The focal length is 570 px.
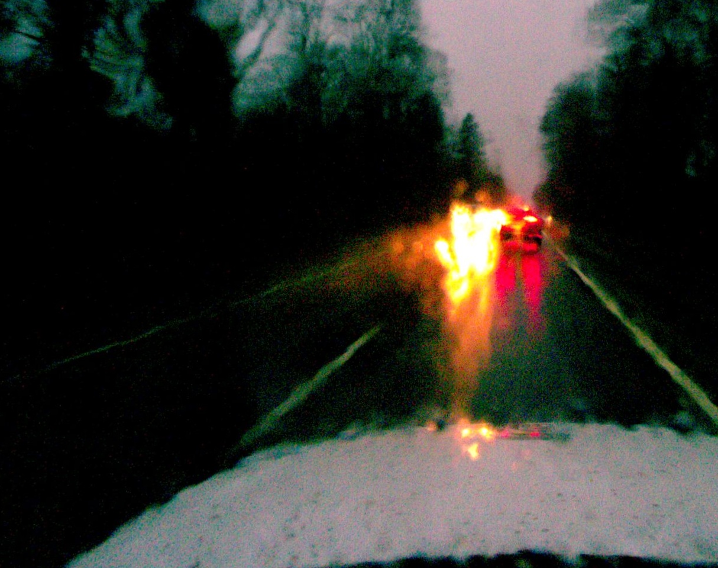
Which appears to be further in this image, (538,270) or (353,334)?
(538,270)

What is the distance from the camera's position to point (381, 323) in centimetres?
779

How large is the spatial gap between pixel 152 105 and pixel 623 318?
63.4 feet

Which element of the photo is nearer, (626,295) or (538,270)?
(626,295)

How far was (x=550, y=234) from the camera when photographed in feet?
65.7

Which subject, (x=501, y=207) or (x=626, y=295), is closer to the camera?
(x=626, y=295)

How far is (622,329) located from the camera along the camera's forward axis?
22.8 feet

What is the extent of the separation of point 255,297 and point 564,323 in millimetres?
6679

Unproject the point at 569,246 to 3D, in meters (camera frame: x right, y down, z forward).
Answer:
(7.51, -1.23, 19.96)

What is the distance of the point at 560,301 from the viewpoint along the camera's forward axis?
918cm

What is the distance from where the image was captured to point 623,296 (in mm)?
9317

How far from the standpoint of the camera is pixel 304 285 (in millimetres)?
14129

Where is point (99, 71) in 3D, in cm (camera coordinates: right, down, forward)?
(-705, -586, 1768)

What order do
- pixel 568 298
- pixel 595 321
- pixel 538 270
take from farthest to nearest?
pixel 538 270, pixel 568 298, pixel 595 321

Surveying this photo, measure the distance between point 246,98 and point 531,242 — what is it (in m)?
15.5

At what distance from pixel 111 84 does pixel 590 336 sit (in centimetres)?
1596

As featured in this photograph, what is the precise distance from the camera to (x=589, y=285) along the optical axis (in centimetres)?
1106

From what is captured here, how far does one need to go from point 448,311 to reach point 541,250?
12.8 meters

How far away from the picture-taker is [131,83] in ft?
57.9

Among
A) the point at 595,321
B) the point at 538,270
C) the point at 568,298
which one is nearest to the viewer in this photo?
the point at 595,321

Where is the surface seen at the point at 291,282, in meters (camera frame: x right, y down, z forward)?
(-1.49, -0.06, 14.08)

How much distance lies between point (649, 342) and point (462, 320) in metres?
2.56

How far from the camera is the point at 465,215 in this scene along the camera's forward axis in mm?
42864
